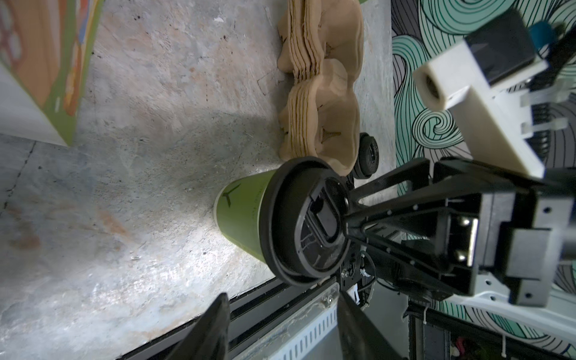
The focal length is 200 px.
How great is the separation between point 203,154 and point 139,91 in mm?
70

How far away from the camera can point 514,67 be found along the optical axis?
0.363ft

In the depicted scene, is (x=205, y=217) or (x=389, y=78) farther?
(x=389, y=78)

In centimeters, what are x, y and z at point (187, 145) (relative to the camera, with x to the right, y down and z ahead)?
(-9.3, -3.6, 19.5)

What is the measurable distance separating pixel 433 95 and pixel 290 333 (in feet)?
0.996

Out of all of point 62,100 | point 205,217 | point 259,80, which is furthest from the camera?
point 259,80

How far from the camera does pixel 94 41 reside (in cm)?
15.1

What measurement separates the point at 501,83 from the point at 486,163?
5.1 cm

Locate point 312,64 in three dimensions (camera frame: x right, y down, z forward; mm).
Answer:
(32, -128, 229)

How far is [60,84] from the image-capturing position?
93mm

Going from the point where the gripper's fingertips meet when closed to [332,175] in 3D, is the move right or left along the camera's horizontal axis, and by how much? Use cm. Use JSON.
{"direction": "right", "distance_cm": 3.5}

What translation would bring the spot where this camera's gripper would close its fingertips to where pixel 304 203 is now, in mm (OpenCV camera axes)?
(13, -40, 27)

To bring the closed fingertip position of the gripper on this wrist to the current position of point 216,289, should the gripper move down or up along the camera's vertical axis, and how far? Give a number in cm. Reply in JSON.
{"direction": "down", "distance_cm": 5.1}

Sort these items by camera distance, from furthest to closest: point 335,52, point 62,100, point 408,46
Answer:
point 408,46, point 335,52, point 62,100

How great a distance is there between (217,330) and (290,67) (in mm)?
275

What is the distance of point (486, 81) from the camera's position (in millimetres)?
117

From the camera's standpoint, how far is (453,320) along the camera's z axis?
565 mm

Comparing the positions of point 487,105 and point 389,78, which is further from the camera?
point 389,78

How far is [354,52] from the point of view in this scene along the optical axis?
0.266m

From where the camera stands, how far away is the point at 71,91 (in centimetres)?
11.5

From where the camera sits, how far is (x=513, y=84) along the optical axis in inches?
4.42

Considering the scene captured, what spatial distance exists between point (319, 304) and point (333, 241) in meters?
0.233

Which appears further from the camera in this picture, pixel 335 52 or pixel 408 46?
pixel 408 46

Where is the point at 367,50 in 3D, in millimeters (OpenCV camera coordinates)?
(192, -291, 465)

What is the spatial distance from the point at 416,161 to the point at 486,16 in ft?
2.047

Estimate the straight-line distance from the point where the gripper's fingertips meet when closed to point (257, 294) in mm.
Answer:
174

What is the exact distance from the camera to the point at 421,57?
591 mm
